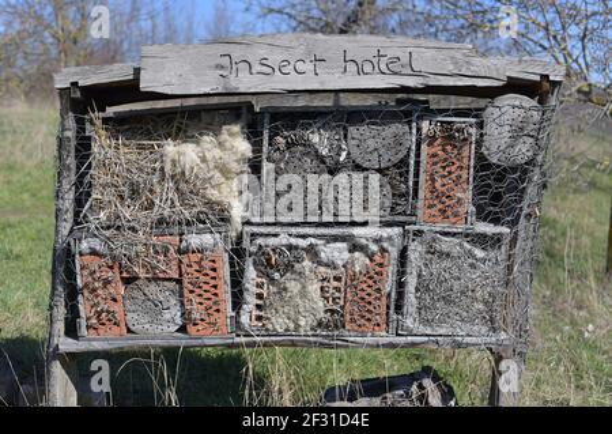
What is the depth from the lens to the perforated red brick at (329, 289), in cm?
377.5
